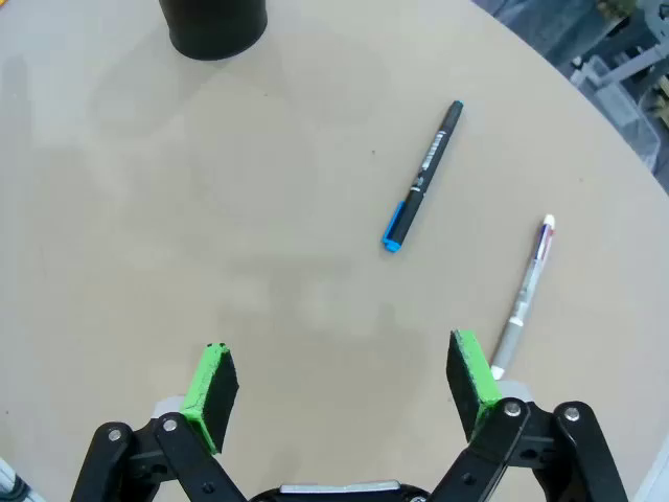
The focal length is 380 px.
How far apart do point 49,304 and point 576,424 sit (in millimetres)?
305

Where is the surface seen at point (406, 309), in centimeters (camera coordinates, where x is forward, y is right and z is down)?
(25.5, 4.9, 3.3)

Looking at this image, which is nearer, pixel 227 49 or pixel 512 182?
pixel 227 49

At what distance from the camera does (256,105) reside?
0.253 meters

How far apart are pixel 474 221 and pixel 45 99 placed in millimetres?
362

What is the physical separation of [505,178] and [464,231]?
61 mm

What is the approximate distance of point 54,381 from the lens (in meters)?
0.214

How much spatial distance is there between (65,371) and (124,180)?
0.477ft

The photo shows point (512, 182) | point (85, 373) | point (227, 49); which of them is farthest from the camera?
point (512, 182)

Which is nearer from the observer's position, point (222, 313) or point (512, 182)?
point (222, 313)

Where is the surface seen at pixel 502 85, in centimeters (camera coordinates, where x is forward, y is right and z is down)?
(28.5, 14.6, -15.3)

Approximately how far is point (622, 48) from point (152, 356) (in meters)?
2.033

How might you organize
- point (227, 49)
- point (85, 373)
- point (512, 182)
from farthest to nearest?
point (512, 182) > point (227, 49) > point (85, 373)

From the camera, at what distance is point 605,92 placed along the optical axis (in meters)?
1.305

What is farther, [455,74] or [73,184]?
[455,74]

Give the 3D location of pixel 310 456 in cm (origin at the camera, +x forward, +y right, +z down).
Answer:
(23.6, -1.6, 13.4)

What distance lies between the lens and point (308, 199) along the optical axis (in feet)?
0.826

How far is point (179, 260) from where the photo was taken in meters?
0.236

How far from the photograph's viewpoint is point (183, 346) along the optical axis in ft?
0.760

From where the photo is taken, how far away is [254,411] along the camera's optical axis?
9.22 inches

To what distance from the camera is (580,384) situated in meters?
0.271

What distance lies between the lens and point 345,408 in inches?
9.56

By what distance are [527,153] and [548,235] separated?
72mm
